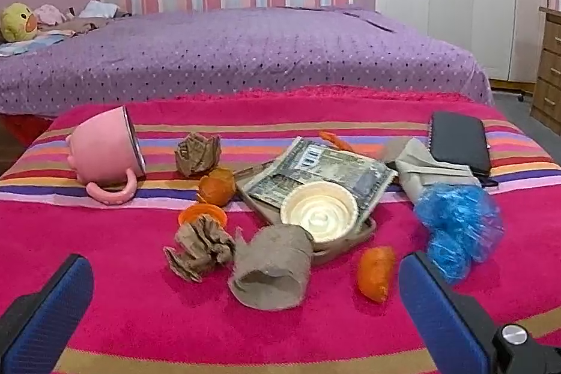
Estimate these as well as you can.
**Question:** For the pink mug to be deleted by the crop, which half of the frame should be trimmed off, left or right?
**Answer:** left

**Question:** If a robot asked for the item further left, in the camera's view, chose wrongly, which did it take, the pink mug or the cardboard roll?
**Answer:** the cardboard roll

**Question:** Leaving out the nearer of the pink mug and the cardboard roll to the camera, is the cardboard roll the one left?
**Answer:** no

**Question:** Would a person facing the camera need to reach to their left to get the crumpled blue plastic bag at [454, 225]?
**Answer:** yes

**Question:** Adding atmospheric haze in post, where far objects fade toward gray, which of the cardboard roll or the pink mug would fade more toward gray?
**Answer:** the pink mug

